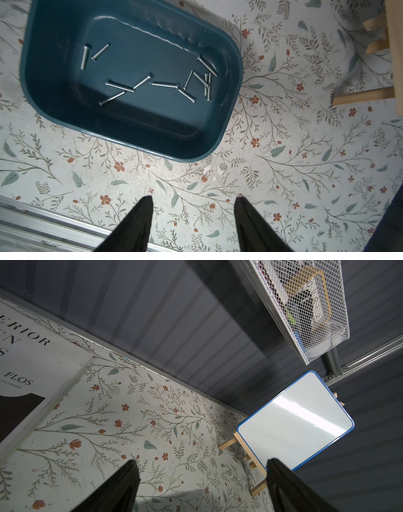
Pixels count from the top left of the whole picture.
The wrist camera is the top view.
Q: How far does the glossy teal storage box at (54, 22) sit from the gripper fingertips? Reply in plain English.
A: That's about 24.9cm.
